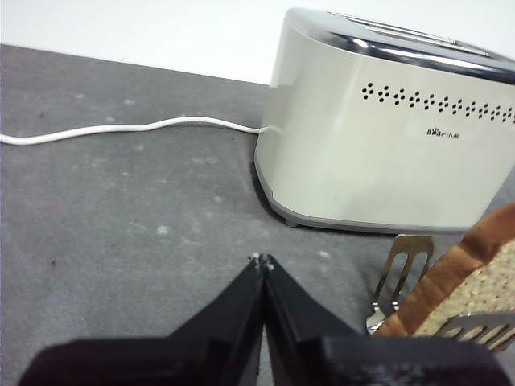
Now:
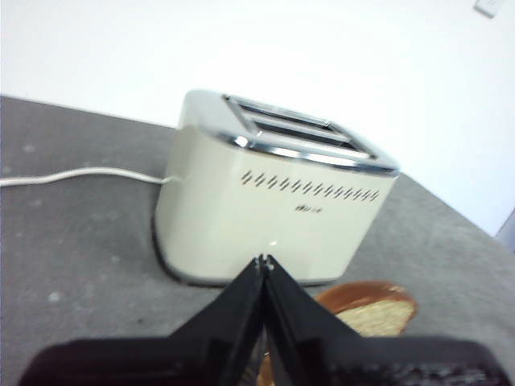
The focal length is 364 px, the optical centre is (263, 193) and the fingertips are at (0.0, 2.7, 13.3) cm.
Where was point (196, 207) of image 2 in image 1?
[306, 133]
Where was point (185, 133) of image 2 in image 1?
[289, 51]
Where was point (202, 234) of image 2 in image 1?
[312, 166]
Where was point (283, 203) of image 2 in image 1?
[412, 125]
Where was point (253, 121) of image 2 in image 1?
[368, 29]
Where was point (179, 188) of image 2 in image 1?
[284, 116]
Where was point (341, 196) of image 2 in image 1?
[484, 117]
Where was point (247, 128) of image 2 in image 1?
[364, 31]
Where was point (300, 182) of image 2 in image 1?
[433, 97]
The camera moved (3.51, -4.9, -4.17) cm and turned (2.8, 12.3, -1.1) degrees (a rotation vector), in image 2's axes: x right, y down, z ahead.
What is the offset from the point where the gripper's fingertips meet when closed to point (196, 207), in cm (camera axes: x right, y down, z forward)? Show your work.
Match in image 1: (306, 133)
Lens distortion: small
Corrected for the turn = (306, 133) rotated by (-2.8, -12.3, 1.1) degrees = (228, 151)
Shift in y = 151 - 207 = -56 px
Pixels from centre = 151 - 193 = -42 px
Depth = (focal length * move down - pixels from centre * move ahead) / shift = (364 * (-4.9) - (-42) * (-4.17)) / (-56) = (-1783.6 - 175.14) / (-56) = -1958.74 / (-56) = 35.0 cm
Right of the camera = (x - centre x) * depth / focal length = (196 - 263) * 35.0 / 364 = -6.4 cm
Down from the camera = (y - centre y) * depth / focal length = (207 - 193) * 35.0 / 364 = 1.3 cm
From the fingertips = (right, down, depth) - fingertips = (-6.4, 1.3, 35.0) - (0.0, 2.7, 13.3) = (-6.4, -1.4, 21.7) cm
If I closed now, would that point be between the fingertips? no
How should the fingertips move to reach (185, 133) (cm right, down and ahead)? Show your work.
Match in image 1: (289, 51)
Lens distortion: small
Corrected for the turn = (289, 51) rotated by (-2.8, -12.3, 1.1) degrees = (213, 70)
Shift in y = 70 - 133 = -63 px
Pixels from centre = 70 - 193 = -123 px
Depth = (focal length * move down - pixels from centre * move ahead) / shift = (364 * (-4.9) - (-123) * (-4.17)) / (-63) = (-1783.6 - 512.91) / (-63) = -2296.51 / (-63) = 36.5 cm
Right of the camera = (x - centre x) * depth / focal length = (185 - 263) * 36.5 / 364 = -7.8 cm
Down from the camera = (y - centre y) * depth / focal length = (133 - 193) * 36.5 / 364 = -6.0 cm
From the fingertips = (right, down, depth) - fingertips = (-7.8, -6.0, 36.5) - (0.0, 2.7, 13.3) = (-7.8, -8.7, 23.2) cm
If I closed now, would that point be between the fingertips? no
